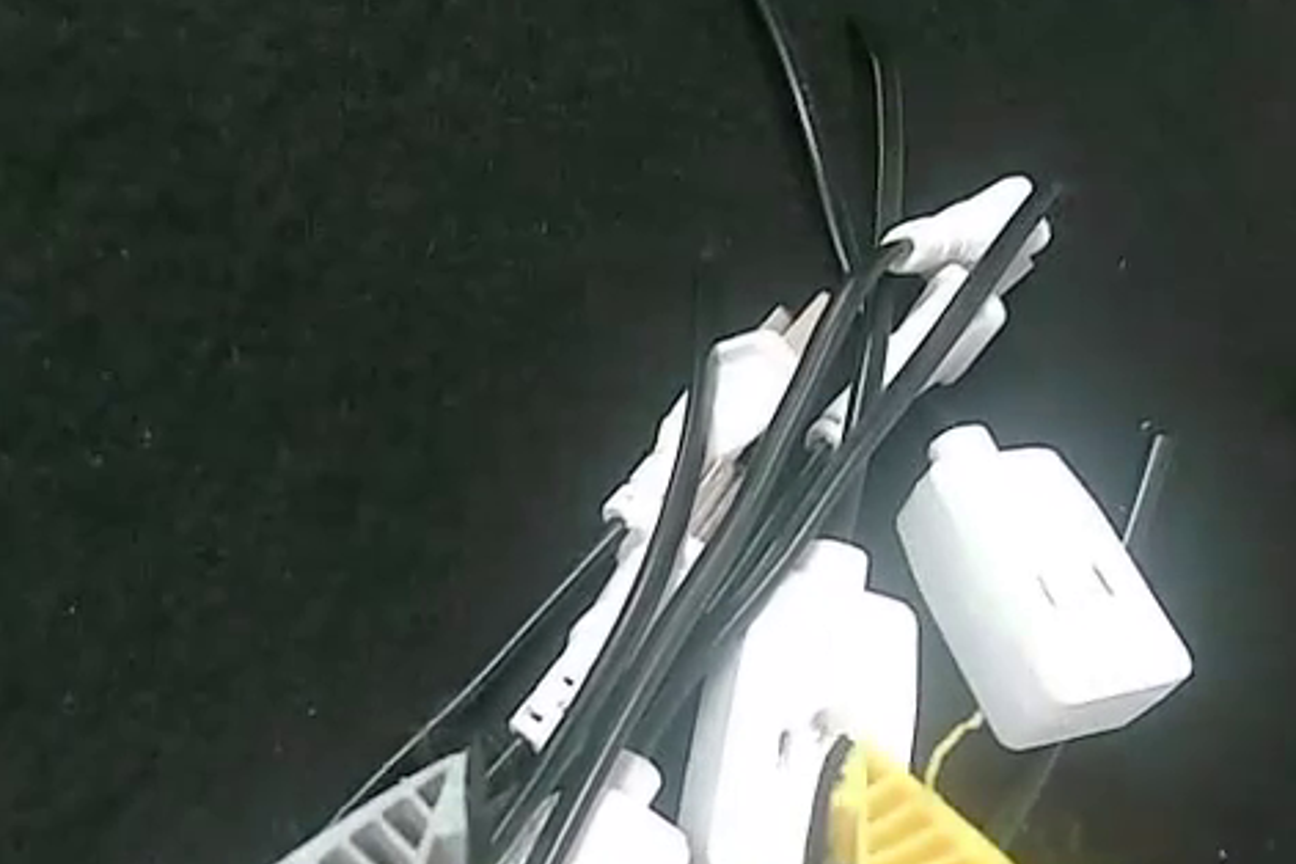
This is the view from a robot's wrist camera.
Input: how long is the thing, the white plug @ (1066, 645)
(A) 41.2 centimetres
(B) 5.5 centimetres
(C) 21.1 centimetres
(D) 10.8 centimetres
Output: B
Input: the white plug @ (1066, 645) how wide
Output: 3.2 centimetres
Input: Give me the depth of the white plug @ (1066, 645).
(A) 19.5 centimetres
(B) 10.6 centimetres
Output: A
